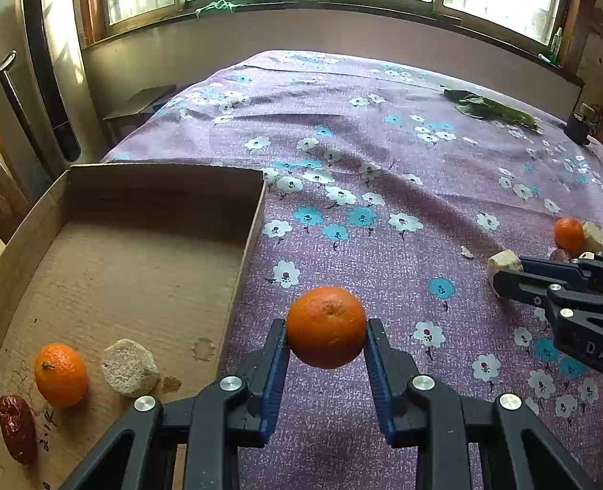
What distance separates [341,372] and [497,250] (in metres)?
0.152

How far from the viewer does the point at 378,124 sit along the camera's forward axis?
32.6cm

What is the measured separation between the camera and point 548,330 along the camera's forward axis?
0.147m

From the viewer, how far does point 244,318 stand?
169mm

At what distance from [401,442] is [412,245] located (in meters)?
0.159

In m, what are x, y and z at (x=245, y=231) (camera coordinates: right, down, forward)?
(-0.041, -0.010, 0.208)

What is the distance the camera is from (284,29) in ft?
3.319

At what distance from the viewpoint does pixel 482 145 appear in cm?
31.2

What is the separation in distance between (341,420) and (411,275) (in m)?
0.104

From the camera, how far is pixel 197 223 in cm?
21.2

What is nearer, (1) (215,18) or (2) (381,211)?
(2) (381,211)

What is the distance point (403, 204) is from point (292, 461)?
203 millimetres

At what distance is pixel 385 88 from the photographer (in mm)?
419

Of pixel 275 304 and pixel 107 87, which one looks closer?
pixel 275 304

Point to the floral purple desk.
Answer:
[375, 159]

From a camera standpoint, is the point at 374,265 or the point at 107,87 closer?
the point at 374,265

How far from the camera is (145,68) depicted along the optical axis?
1.235 metres

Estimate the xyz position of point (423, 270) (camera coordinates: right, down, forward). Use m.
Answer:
(0.084, 0.017, 0.188)
